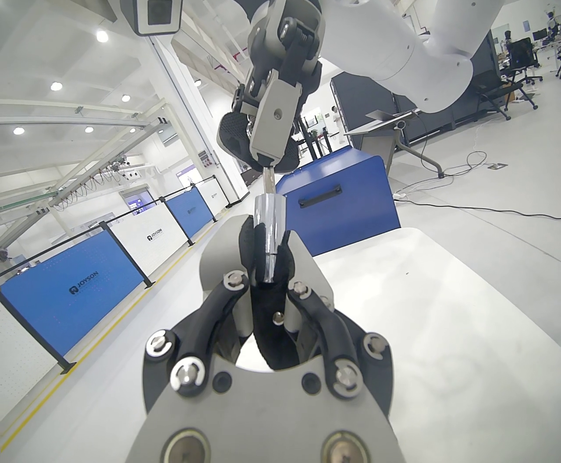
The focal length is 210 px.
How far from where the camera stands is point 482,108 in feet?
10.039

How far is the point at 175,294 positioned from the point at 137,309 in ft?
2.037

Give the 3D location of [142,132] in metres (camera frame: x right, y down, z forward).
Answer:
(-3.426, -2.796, 5.539)

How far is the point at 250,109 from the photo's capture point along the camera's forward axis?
0.152m

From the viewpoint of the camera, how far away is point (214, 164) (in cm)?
621.8

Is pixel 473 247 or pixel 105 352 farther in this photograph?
pixel 105 352

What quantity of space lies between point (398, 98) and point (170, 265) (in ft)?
15.835

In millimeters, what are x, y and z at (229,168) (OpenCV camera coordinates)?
(-1190, -2071, 6471)

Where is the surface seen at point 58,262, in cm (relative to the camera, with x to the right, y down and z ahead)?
(-246.9, 31.9, 232.2)

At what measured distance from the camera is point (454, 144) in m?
2.737

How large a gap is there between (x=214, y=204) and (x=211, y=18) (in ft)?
15.016

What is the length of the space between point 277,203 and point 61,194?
6713mm

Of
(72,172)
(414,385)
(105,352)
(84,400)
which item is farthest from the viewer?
(72,172)

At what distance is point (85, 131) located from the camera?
487.4 centimetres

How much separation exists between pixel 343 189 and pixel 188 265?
3.149 metres

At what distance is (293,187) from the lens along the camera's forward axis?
0.750m

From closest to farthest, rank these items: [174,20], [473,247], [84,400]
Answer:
[174,20] < [473,247] < [84,400]

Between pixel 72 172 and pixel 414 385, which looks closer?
pixel 414 385

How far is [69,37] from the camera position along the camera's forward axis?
3086 mm

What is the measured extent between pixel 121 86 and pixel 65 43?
1.696 metres

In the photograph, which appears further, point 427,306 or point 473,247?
point 473,247

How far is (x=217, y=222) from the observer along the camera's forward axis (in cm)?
535.6

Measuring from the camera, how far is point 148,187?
19.928 ft
